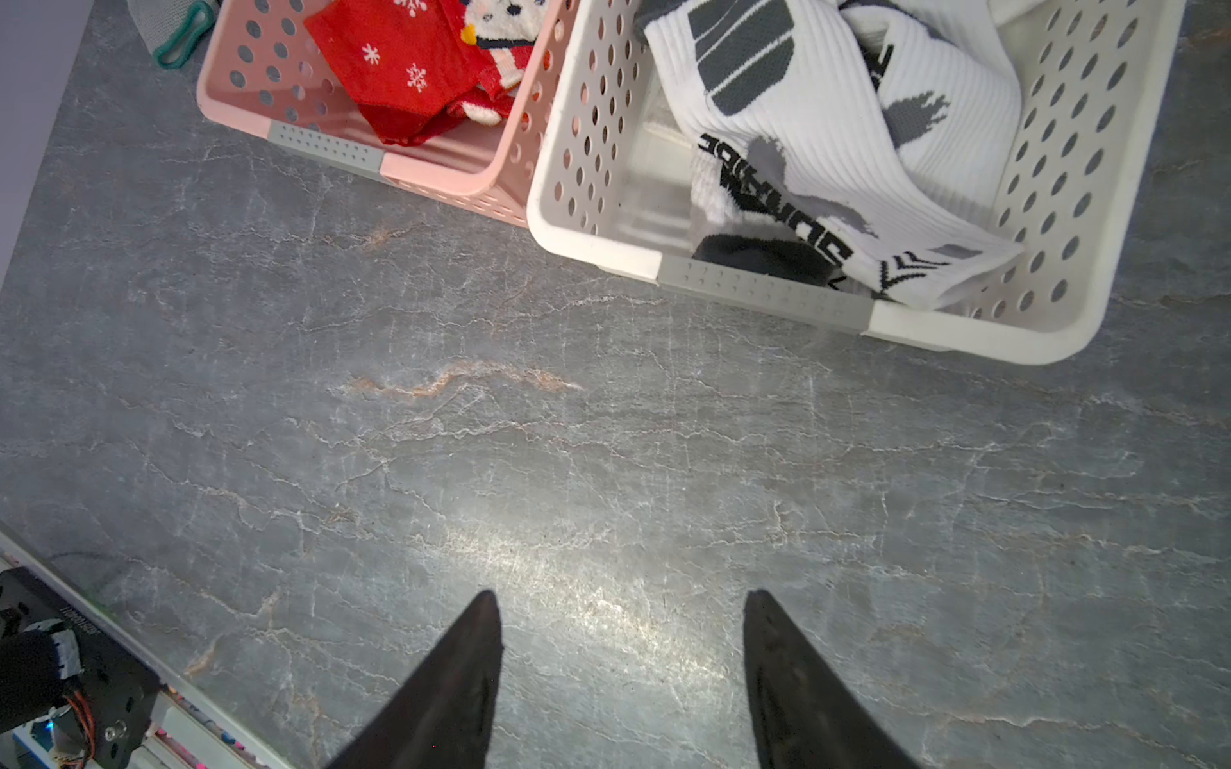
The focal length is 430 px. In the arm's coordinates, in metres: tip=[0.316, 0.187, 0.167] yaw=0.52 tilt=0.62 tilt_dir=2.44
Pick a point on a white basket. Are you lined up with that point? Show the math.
White basket: pixel (1087, 49)
Spot straight below the gripper: (684, 501)
Offset right in the image: about 0.167 m
Offset up in the image: about 0.182 m
Image right, in the arm's axes = (cos(yaw), sin(yaw)) = (cos(0.52), sin(0.52)) = (0.868, 0.497)
Image up, in the arm's axes = (-sin(yaw), cos(yaw)) = (-0.497, 0.868)
Move = offset right * image right + offset up * image up = 0.167 * (0.868, 0.497) + 0.182 * (-0.497, 0.868) = (0.055, 0.241) m
New position = tip + move = (0.316, 0.187) + (0.055, 0.241) = (0.371, 0.428) m
Distance to move = sqrt(0.055^2 + 0.241^2) = 0.247 m
Lined up (within 0.02 m)? 0.247 >= 0.02, so no
